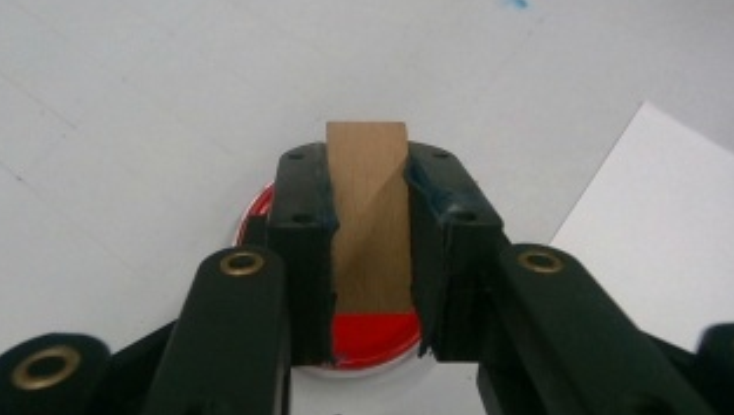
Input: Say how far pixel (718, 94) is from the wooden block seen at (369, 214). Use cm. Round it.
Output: 20 cm
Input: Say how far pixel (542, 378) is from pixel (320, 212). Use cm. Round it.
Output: 4 cm
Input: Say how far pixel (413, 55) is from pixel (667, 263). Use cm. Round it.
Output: 13 cm
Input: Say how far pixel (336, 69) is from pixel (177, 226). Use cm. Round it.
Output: 9 cm
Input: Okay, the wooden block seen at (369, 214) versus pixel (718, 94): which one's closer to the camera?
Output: the wooden block seen at (369, 214)
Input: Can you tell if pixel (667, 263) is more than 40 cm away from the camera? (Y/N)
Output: N
